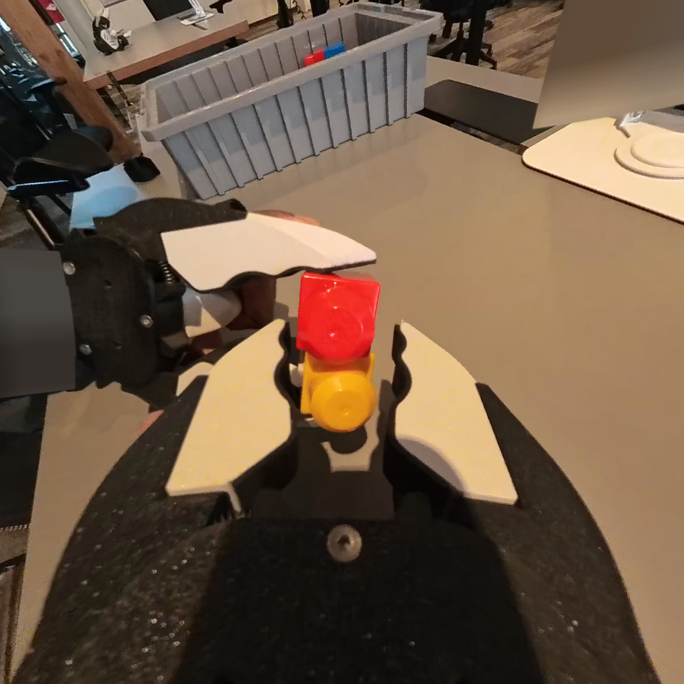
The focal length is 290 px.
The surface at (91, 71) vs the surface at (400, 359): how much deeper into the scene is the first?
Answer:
122.5 centimetres
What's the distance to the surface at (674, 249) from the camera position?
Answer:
23.8 centimetres
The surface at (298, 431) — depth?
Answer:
21.4 centimetres
